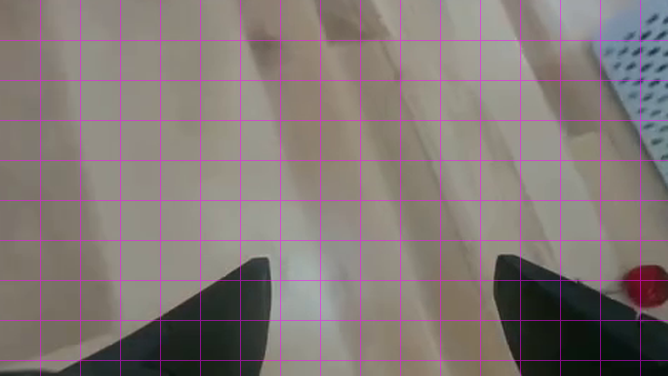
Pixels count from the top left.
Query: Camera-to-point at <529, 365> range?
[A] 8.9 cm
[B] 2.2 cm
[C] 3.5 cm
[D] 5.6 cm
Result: A
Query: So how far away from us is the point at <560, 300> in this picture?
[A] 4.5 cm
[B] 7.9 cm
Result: B
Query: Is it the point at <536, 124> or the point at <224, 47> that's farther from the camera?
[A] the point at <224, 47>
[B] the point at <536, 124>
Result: B
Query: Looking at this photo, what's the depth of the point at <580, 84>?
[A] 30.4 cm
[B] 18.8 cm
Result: A
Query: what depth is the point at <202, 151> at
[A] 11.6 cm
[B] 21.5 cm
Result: B
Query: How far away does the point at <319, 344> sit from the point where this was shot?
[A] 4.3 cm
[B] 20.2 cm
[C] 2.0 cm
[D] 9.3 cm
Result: B
